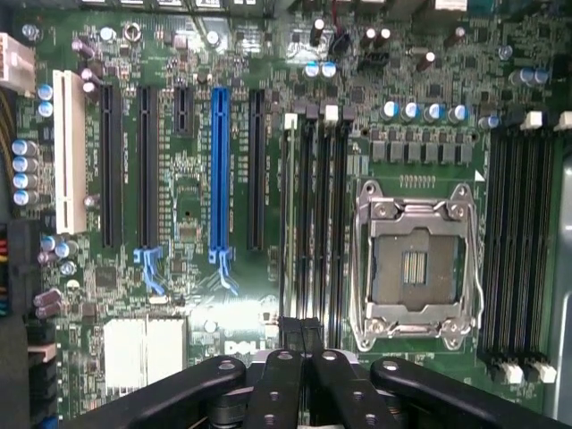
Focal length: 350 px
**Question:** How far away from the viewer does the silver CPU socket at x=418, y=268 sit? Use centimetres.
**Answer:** It's 21.2 centimetres away.

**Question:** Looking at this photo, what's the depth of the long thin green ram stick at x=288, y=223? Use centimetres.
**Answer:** 20.8 centimetres or so.

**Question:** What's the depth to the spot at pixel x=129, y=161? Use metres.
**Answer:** Maybe 0.202 metres.

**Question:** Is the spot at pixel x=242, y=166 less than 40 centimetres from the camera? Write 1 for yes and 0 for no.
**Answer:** 1

